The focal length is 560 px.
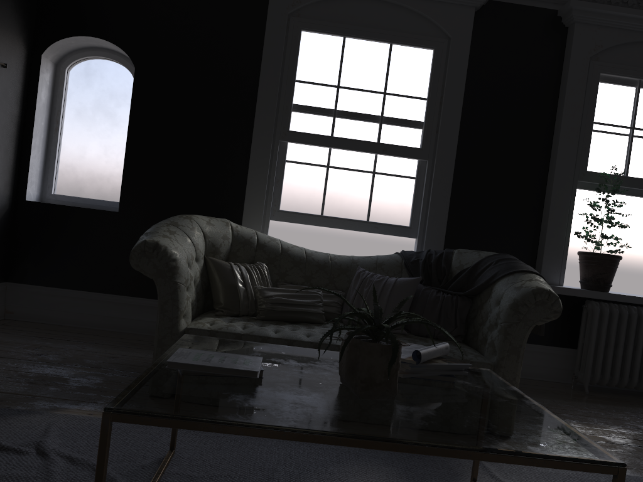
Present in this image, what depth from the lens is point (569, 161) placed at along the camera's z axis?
5.11 metres

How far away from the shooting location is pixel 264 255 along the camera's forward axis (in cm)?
443

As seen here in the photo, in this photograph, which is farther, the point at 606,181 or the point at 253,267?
the point at 606,181

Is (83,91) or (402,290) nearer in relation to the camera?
(402,290)

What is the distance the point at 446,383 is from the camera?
224cm

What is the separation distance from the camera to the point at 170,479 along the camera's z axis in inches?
91.4

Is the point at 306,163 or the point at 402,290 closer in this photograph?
the point at 402,290

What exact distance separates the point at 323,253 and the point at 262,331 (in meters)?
1.23

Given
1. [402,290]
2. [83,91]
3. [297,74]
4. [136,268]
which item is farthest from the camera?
[83,91]

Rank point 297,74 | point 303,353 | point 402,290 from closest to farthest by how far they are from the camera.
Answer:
point 303,353 < point 402,290 < point 297,74

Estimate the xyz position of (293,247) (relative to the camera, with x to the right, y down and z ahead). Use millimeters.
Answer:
(-230, -37, 4580)

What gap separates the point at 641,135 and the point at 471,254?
7.41 ft

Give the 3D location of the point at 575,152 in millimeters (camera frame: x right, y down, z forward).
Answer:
(2330, -917, 5107)

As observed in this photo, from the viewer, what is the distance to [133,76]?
17.4 ft

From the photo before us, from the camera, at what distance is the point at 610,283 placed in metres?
5.02

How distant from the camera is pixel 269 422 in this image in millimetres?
1528

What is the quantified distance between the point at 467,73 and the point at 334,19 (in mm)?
1323

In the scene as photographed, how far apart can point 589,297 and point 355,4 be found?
11.1 feet

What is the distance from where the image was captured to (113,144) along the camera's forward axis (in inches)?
211

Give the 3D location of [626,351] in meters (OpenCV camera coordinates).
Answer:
(2.72, 0.89, 4.97)

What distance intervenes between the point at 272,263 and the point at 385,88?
6.40ft

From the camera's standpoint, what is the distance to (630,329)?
4.96m

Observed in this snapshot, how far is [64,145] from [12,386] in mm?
2852
